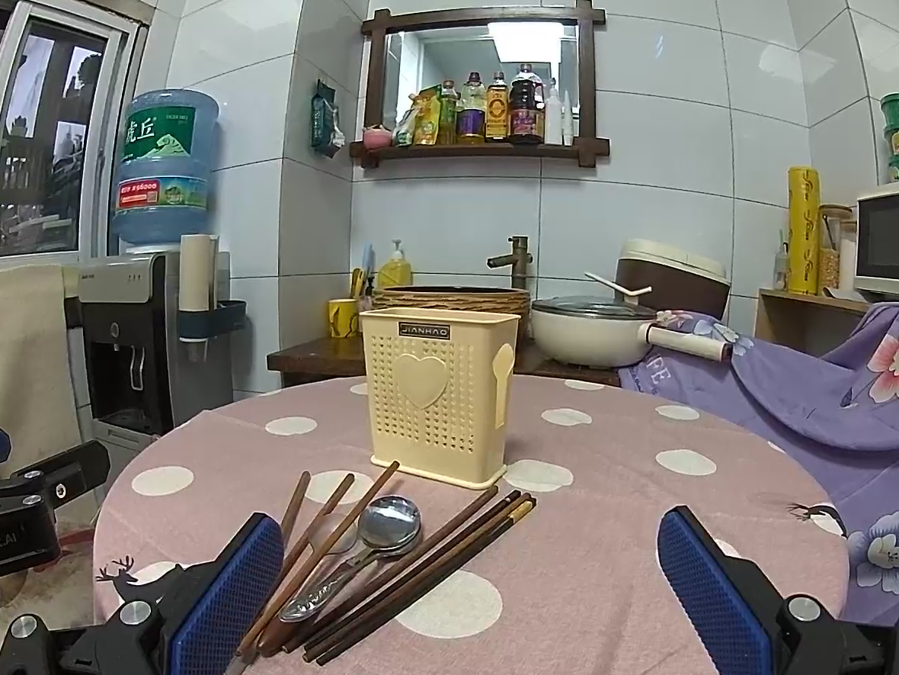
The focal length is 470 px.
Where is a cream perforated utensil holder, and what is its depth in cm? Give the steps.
Pixel: (437, 391)
Opposite edges: (427, 477), (440, 309)
Apparent size = √((440 - 427)² + (477 - 309)²) = 169 px
True size ≈ 16.3 cm
Distance from the camera = focal length × true size / apparent size = 470 × 16.3 / 169 = 45.3 cm
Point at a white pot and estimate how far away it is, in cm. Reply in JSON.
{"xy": [594, 326], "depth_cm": 90.8}
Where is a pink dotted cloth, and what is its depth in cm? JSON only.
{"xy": [548, 666], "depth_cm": 21.4}
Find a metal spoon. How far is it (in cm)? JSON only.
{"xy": [388, 522], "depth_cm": 32.9}
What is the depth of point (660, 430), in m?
0.586
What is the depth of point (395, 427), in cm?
45.8
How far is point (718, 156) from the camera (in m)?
1.165
